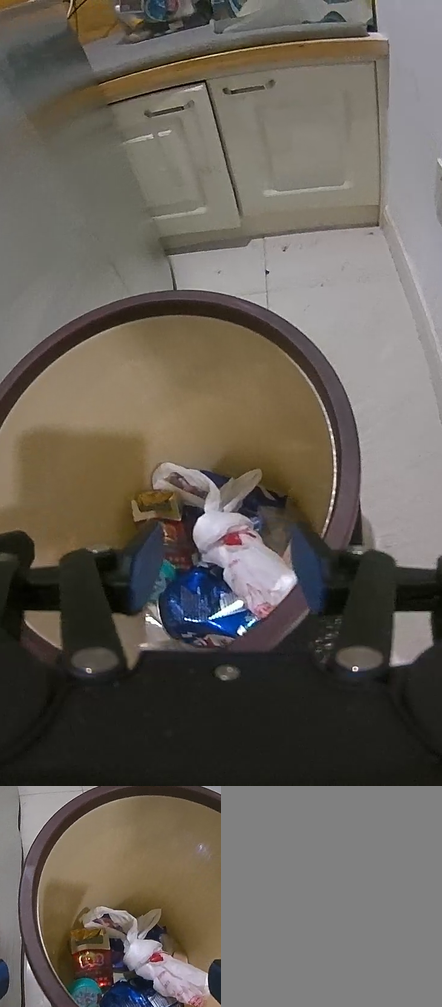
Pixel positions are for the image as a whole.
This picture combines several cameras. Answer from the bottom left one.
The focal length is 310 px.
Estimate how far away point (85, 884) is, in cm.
34.9
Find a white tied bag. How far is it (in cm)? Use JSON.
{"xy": [163, 961], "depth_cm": 39.0}
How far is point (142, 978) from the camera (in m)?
0.398
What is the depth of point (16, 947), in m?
0.623
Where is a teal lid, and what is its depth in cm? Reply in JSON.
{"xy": [84, 996], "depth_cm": 37.8}
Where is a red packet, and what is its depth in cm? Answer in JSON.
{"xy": [93, 961], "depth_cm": 40.0}
